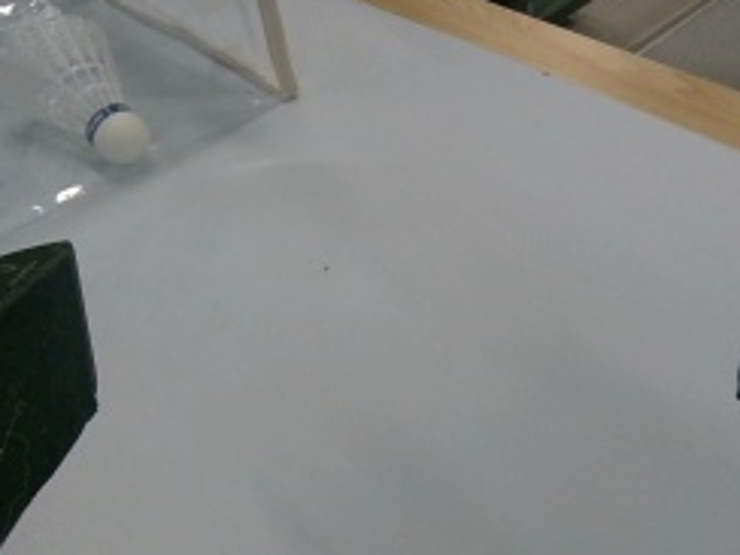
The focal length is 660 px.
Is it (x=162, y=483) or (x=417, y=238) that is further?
(x=417, y=238)

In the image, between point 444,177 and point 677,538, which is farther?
point 444,177

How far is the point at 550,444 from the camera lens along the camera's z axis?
0.736 feet

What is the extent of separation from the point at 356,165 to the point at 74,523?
0.201m

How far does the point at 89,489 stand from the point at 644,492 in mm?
179

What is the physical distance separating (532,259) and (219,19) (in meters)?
0.269

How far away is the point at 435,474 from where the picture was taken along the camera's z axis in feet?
0.711

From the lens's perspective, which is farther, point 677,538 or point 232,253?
point 232,253

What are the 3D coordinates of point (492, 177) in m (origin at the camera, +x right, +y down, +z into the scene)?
(0.060, -0.049, 0.324)

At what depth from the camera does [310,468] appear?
218 mm

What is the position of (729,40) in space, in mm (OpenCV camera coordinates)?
(1087, -716, 1981)

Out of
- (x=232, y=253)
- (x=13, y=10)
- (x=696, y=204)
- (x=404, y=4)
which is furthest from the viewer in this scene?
(x=404, y=4)

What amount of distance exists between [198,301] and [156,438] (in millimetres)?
62

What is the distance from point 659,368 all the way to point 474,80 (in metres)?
0.210

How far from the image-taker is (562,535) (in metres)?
0.203

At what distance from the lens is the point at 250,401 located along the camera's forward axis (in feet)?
0.771

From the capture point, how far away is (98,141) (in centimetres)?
31.0

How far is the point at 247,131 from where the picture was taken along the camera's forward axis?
349 mm

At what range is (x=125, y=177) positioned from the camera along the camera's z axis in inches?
12.63

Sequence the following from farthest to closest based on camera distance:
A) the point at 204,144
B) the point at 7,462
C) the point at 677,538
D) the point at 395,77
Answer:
the point at 395,77 > the point at 204,144 > the point at 677,538 > the point at 7,462

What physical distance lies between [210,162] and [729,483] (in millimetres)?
261

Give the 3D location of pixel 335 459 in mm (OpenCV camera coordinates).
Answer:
(-12, 61, 220)

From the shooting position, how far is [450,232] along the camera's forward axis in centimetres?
29.6
